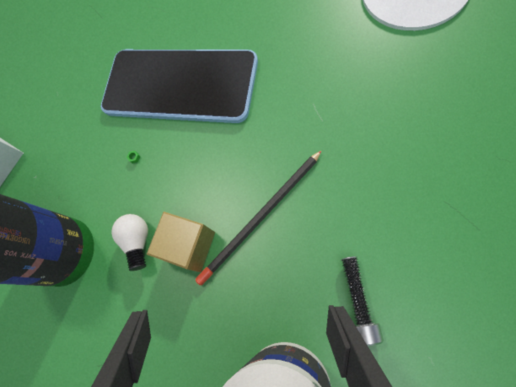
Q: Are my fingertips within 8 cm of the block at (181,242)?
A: no
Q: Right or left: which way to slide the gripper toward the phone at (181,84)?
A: left
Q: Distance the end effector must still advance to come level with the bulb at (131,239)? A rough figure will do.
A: around 12 cm
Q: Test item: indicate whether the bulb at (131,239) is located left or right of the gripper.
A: left
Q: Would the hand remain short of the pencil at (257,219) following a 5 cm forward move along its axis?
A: yes
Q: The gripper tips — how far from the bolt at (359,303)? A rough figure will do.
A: around 11 cm
